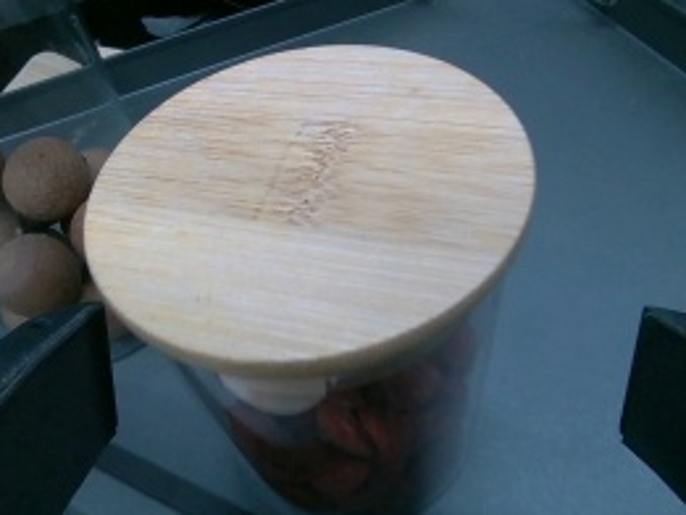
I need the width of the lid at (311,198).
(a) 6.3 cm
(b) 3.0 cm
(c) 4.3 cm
(a) 6.3 cm
